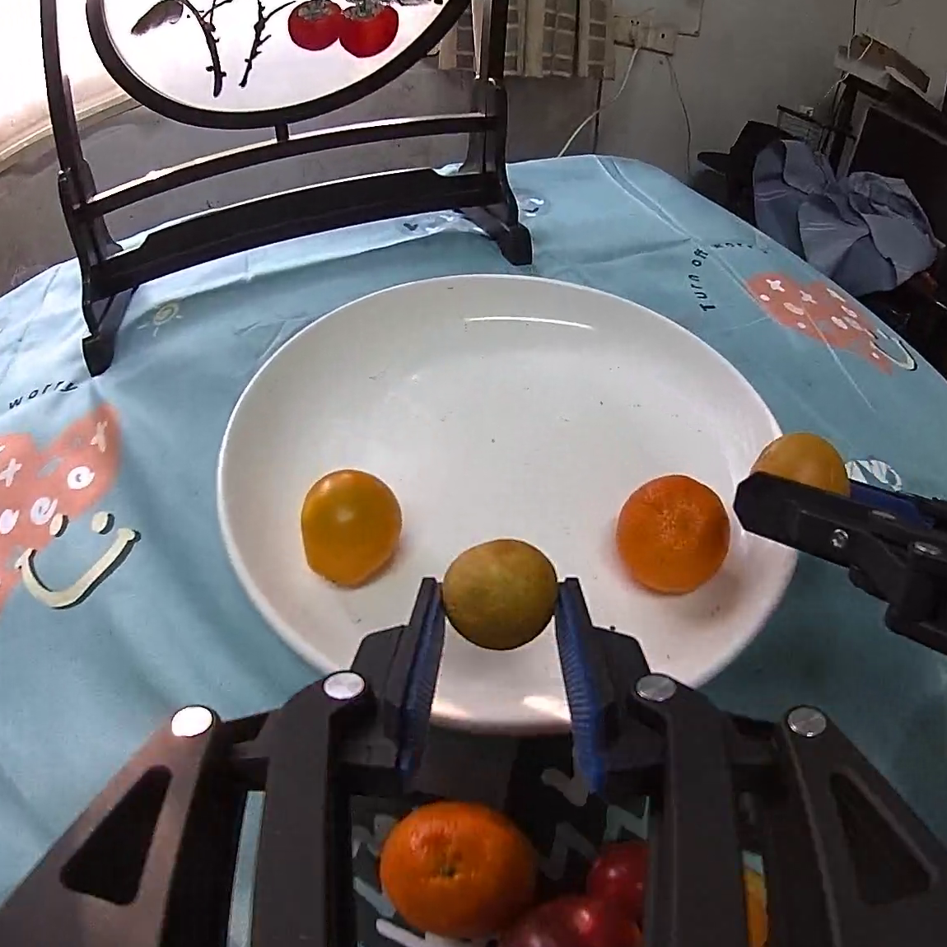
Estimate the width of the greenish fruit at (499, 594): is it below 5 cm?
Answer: yes
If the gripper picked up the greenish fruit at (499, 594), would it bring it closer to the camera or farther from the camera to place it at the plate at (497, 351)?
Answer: farther
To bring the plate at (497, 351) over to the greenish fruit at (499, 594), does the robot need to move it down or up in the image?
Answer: down
